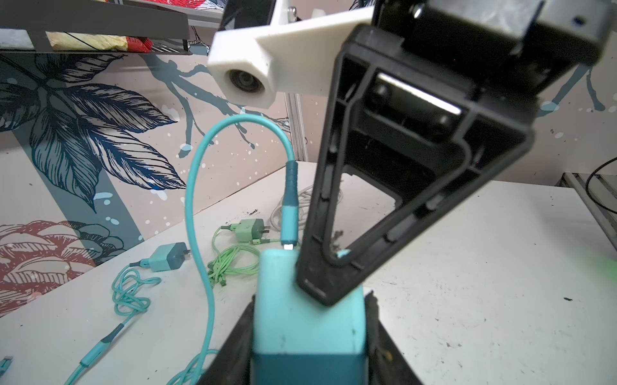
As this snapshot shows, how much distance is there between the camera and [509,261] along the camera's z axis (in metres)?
0.288

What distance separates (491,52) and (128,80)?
61.0 centimetres

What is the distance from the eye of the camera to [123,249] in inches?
18.59

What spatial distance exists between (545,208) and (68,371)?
0.712 metres

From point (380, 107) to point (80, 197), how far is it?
0.578 meters

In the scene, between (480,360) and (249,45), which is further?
(480,360)

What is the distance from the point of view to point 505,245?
0.315 m

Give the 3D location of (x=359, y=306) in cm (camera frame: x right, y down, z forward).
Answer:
(1.9, 3.9, 7.7)

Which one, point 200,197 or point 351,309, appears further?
point 200,197

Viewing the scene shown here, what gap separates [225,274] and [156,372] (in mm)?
126

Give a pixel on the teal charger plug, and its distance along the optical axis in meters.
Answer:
(305,320), 0.074 meters

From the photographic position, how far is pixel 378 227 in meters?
0.072

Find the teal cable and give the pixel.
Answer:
(190, 187)

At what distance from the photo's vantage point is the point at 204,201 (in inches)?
24.01

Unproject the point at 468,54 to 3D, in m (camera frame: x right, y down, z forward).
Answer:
(0.047, -0.037, 0.064)

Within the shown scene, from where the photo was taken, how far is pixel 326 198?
0.252 ft

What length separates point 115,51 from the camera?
321mm

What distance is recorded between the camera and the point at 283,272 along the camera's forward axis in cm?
7.9

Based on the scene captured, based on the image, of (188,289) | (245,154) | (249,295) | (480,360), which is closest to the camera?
(480,360)
